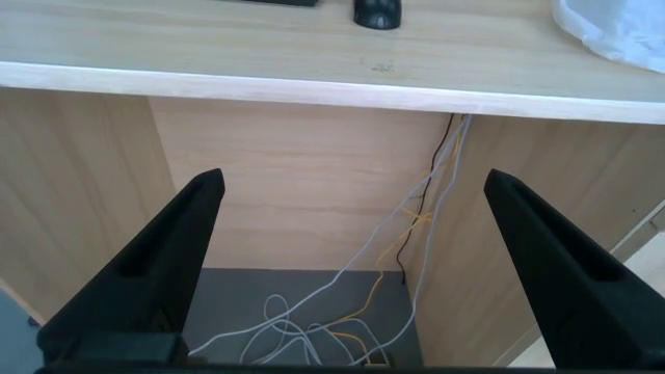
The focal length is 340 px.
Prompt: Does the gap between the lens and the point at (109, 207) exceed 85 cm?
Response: no

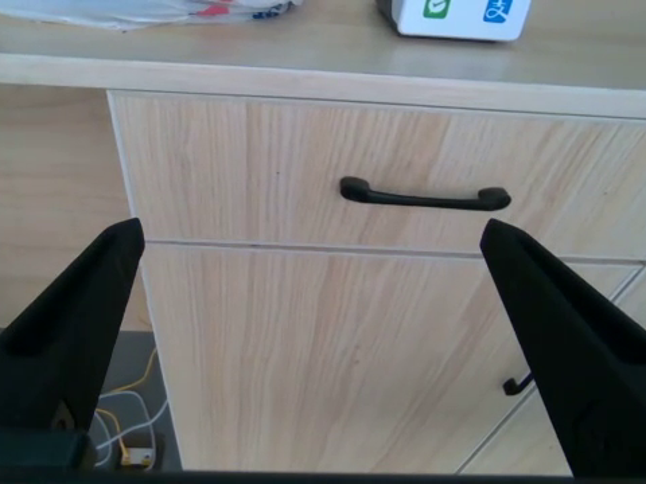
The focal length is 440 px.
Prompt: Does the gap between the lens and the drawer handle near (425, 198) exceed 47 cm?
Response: no

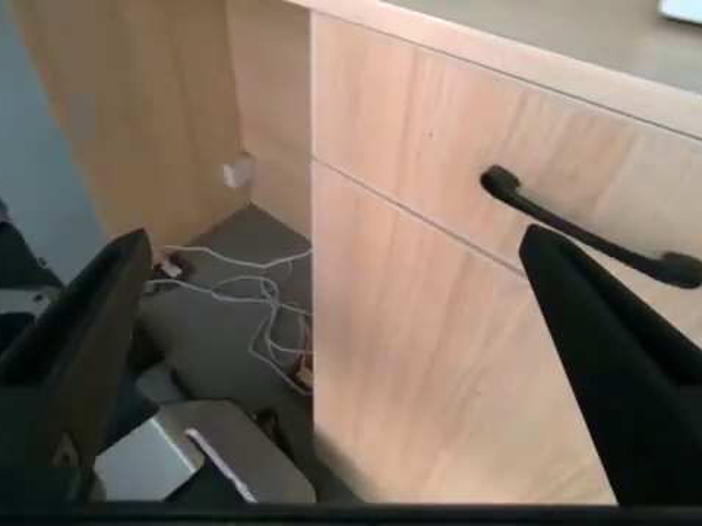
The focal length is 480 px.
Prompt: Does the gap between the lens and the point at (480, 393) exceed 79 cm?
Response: no

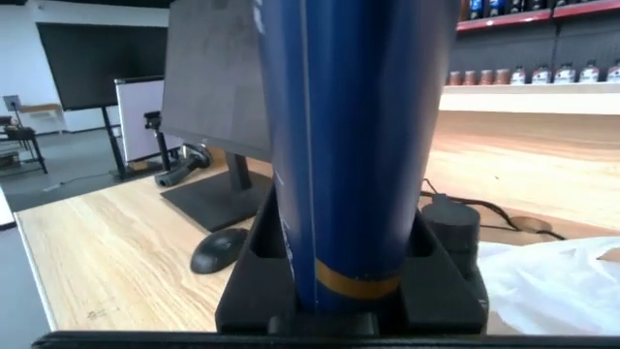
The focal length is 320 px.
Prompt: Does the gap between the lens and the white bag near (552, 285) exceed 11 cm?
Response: yes

